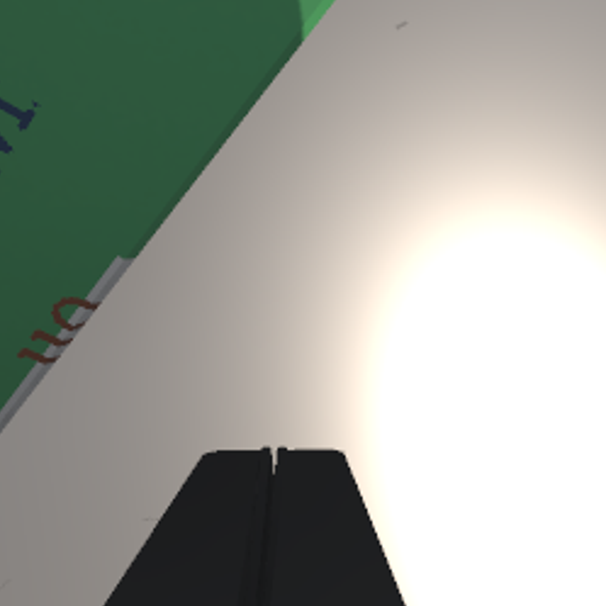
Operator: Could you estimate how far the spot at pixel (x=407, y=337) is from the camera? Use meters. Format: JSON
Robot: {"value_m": 0.148}
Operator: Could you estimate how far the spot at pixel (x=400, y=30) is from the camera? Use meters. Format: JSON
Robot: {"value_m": 0.107}
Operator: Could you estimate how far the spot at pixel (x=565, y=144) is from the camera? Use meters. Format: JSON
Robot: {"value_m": 0.119}
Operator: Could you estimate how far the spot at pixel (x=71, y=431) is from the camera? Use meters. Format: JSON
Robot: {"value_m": 0.169}
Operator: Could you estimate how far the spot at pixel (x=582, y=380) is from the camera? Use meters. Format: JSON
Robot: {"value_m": 0.154}
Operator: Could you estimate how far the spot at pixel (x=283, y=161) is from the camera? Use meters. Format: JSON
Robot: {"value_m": 0.123}
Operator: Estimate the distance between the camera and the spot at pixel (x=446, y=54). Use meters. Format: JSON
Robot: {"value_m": 0.109}
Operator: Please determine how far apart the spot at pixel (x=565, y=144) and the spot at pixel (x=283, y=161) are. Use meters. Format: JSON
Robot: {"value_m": 0.045}
